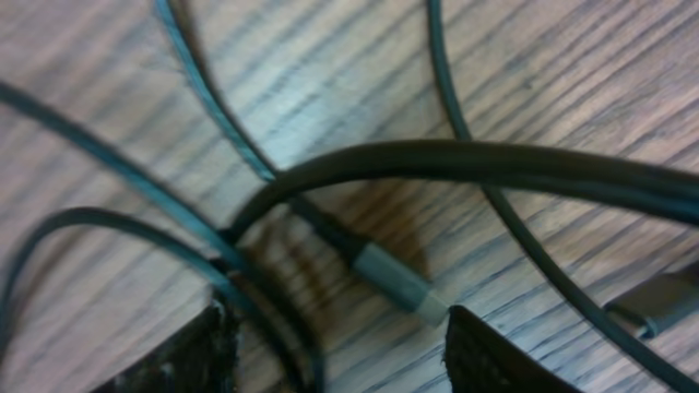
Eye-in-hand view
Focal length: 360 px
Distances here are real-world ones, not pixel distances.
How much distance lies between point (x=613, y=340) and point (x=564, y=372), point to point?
From point (x=613, y=340) to point (x=564, y=372) it is 1.8 centimetres.
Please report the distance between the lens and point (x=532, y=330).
In this image, the depth of point (x=532, y=330) is roughly 10.9 centimetres.
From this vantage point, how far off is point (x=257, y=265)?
The distance from the camera to point (x=257, y=265) is 11.1 centimetres.
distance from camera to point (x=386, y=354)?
The camera is separated from point (x=386, y=354) by 11.2 centimetres.
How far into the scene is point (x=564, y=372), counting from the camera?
From where the picture was taken, point (x=564, y=372) is about 11.0 centimetres away.
